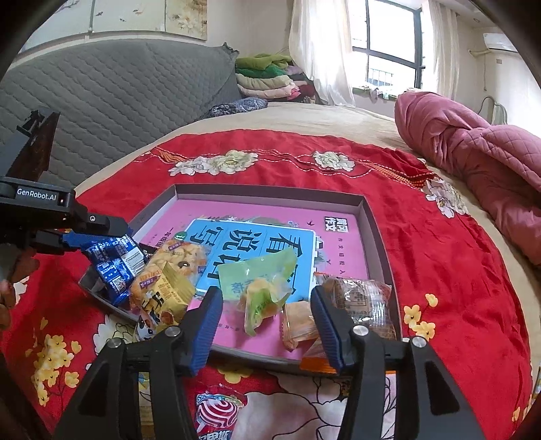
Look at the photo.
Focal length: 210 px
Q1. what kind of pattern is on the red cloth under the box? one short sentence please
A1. it has a floral pattern with white and yellow flowers.

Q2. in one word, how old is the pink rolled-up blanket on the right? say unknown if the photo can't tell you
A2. unknown

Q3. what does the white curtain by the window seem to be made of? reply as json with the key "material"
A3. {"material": "fabric"}

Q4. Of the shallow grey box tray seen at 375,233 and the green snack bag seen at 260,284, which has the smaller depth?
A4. the green snack bag

